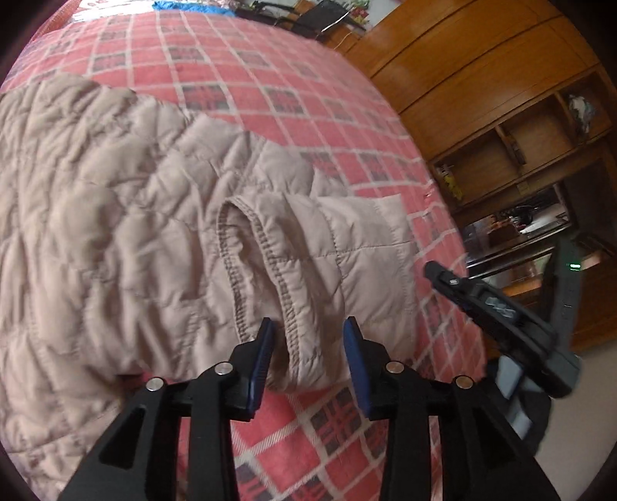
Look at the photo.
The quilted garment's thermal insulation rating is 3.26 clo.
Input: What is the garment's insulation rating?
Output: 3.26 clo
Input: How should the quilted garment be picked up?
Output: Pinch a fold gently and lift slowly.
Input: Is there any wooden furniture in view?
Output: Yes, there is wooden furniture in view.
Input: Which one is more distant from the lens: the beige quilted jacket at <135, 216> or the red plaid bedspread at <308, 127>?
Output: red plaid bedspread
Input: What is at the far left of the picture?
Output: It is a quilted beige garment.
